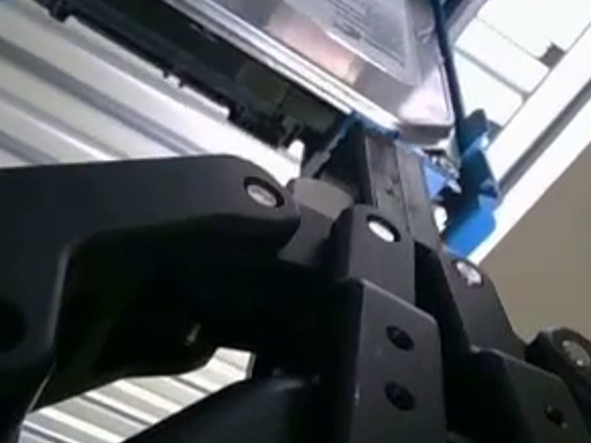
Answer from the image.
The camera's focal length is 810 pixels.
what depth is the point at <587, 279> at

138.6 cm

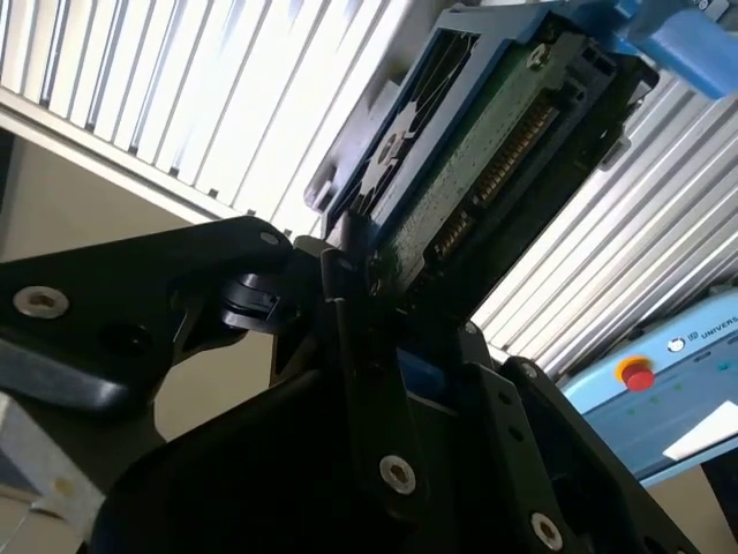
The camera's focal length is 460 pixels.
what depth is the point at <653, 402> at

50.4 cm

